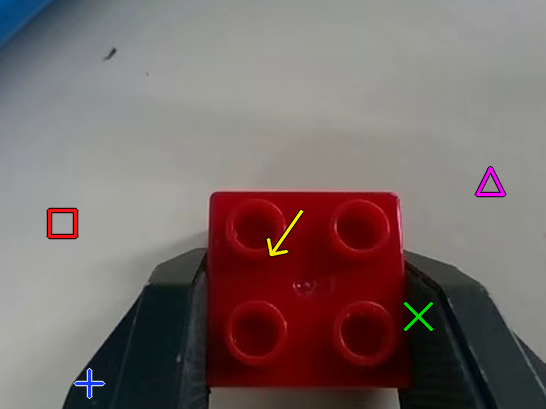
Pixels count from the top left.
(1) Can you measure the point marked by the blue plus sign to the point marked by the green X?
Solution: I get 4.8 centimeters.
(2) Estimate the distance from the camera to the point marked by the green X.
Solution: It's about 8.4 centimeters away.
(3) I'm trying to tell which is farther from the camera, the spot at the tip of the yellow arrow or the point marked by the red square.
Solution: That's the point marked by the red square.
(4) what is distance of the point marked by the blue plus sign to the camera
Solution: 6.7 centimeters.
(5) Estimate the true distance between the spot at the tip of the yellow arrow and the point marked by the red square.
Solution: I'd say 5.4 centimeters.
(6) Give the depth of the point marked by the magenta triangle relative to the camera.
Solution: 11.7 centimeters.
